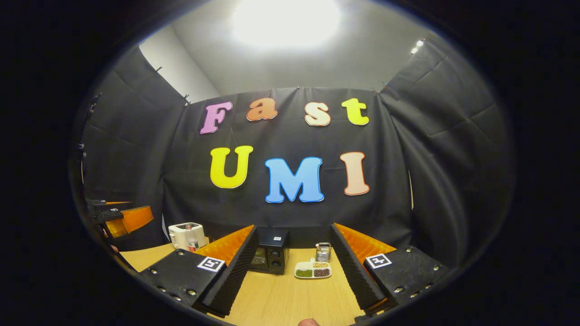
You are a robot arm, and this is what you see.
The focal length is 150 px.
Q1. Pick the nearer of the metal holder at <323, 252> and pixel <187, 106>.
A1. The metal holder at <323, 252>.

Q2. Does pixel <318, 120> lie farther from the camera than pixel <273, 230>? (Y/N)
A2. Y.

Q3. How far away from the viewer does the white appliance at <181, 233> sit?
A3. 484mm.

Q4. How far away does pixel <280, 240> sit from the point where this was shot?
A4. 520mm.

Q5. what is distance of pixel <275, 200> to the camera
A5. 807mm.

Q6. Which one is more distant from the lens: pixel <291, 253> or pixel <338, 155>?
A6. Pixel <338, 155>.

